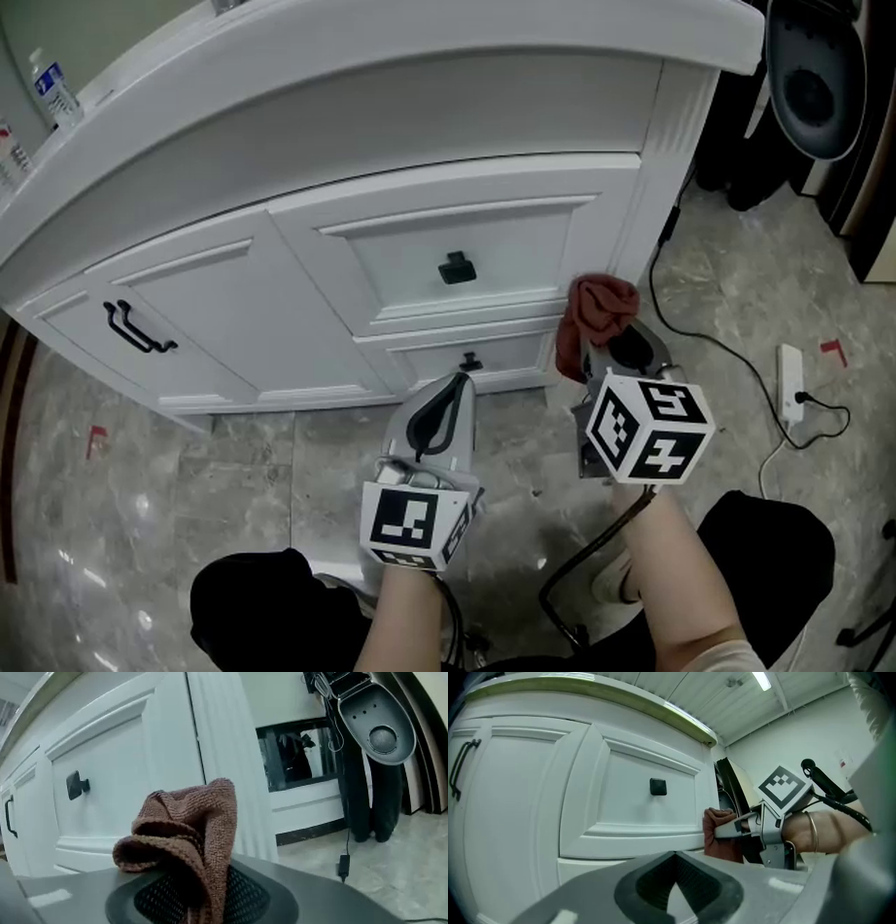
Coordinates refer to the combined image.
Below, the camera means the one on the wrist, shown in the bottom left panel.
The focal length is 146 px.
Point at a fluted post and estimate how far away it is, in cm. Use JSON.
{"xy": [225, 730], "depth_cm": 12.2}
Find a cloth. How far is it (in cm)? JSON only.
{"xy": [187, 856], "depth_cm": 7.0}
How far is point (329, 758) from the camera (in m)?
1.18
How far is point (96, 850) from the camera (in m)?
0.14
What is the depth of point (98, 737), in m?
0.15
